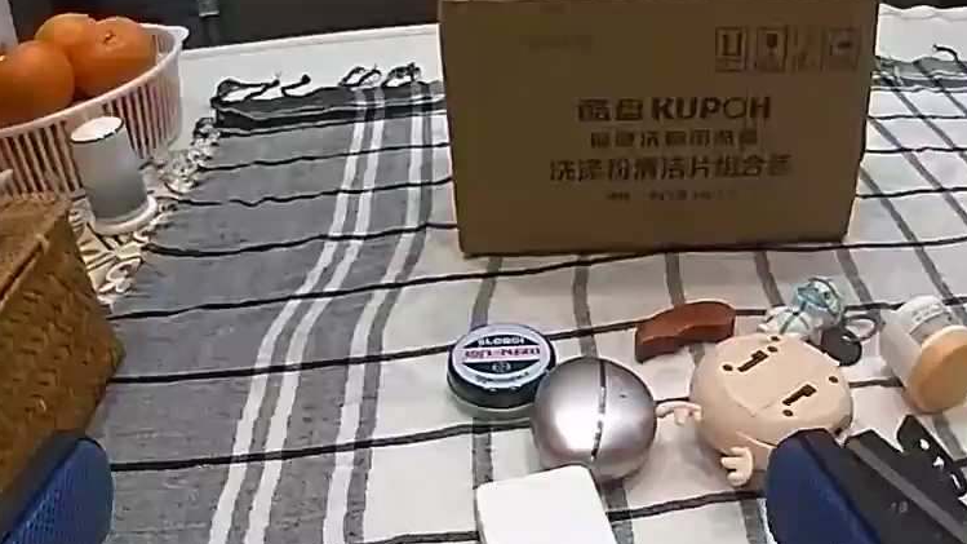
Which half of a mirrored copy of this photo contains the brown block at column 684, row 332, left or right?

left

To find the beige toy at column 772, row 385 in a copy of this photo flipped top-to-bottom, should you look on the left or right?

right

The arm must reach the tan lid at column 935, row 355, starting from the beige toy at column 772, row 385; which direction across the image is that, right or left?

right

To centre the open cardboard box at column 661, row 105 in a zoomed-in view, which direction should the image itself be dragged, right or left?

left

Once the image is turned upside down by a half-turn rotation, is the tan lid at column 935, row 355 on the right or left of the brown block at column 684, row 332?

left

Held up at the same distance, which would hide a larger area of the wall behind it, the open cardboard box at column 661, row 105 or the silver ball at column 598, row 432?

the open cardboard box

